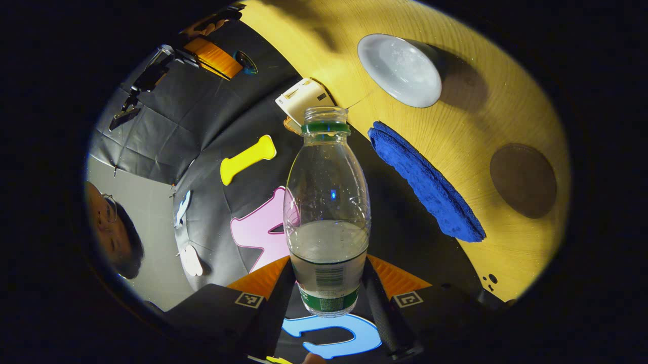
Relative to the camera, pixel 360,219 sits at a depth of 9.7 cm.
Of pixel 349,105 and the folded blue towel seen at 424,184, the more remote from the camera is pixel 349,105.
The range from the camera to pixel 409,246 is 36.0 cm.
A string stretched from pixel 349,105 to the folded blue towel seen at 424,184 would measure 32.1 cm.
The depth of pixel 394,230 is 38.9 cm.
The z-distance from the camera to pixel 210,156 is 75.8 cm.
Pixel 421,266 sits 32.7 cm from the camera.
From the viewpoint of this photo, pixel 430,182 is 27.7 cm away.
